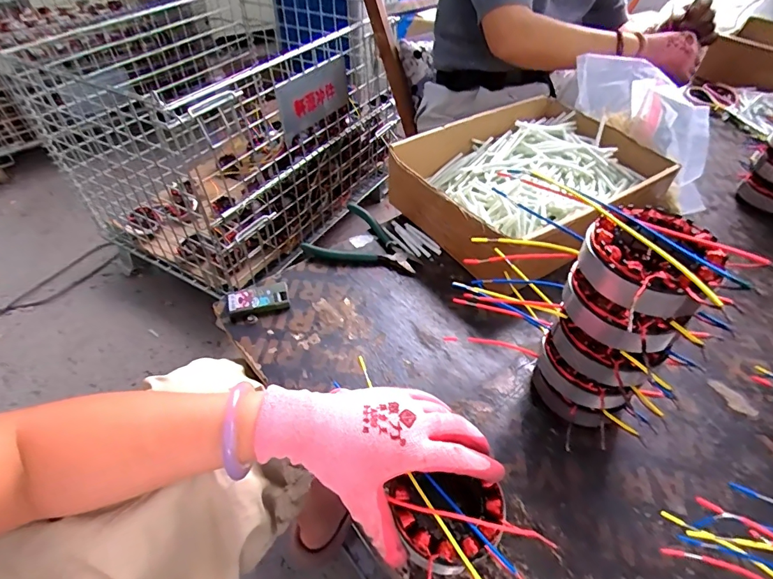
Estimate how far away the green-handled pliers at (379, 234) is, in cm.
57.9
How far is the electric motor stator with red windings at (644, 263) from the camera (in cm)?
30.5
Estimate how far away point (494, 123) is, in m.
0.565
